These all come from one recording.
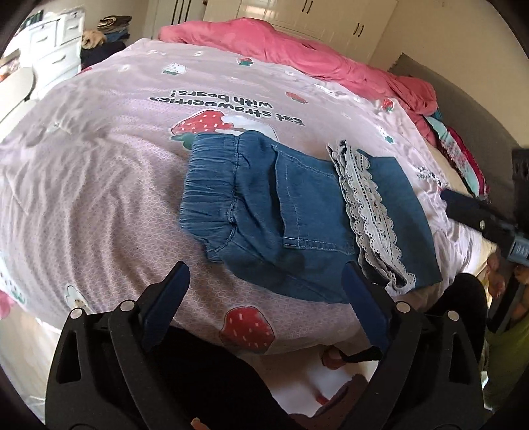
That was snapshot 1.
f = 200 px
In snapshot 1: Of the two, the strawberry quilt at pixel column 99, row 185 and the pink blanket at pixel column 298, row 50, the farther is the pink blanket.
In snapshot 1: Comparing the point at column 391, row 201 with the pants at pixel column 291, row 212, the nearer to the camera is the pants at pixel column 291, row 212.
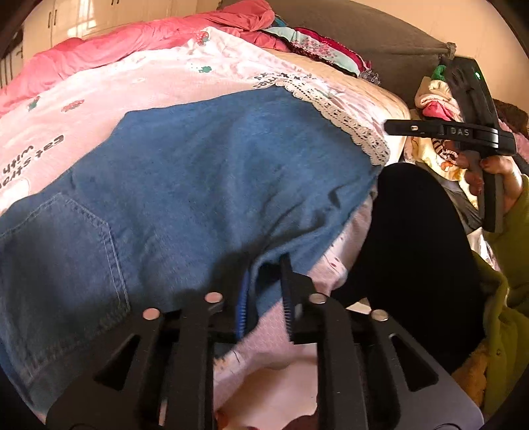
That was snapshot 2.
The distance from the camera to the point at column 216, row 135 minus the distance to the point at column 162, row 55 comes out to -238 mm.
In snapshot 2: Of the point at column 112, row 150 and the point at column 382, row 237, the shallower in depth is the point at column 112, row 150.
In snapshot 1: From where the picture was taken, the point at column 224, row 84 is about 349 mm away.
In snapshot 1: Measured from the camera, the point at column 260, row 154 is 174 mm away.
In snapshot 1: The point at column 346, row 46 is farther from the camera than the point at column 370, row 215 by 1774 mm.
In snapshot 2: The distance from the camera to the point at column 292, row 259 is 125 mm.
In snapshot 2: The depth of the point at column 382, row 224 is 205 mm.
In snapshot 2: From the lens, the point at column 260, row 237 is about 128 mm away.
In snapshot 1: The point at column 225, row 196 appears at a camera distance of 144 mm.
